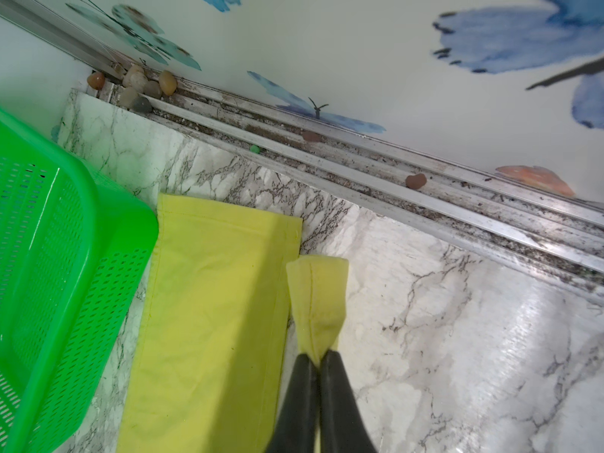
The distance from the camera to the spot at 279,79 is 22.0 centimeters.
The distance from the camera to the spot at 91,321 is 26.4 centimeters.
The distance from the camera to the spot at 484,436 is 19.3 centimeters.
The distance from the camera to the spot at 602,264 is 18.9 centimeters.
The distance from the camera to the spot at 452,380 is 20.1 centimeters.
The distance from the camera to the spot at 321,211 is 24.1 centimeters.
